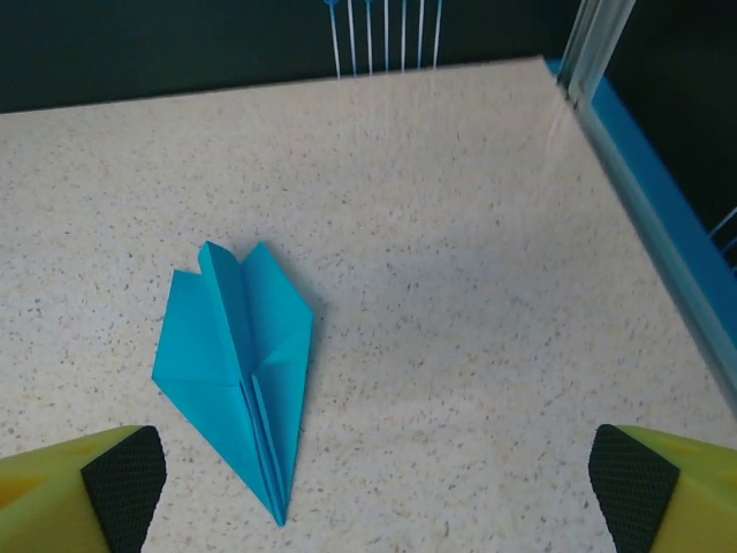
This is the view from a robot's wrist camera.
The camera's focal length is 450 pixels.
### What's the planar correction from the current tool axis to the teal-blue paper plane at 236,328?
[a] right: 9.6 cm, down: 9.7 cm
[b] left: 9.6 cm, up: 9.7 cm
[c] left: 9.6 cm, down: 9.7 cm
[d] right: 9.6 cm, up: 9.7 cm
[c]

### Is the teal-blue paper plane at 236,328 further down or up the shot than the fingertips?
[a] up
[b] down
[a]

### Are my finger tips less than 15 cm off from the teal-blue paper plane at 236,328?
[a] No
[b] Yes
[a]

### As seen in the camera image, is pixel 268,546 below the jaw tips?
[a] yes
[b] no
[a]

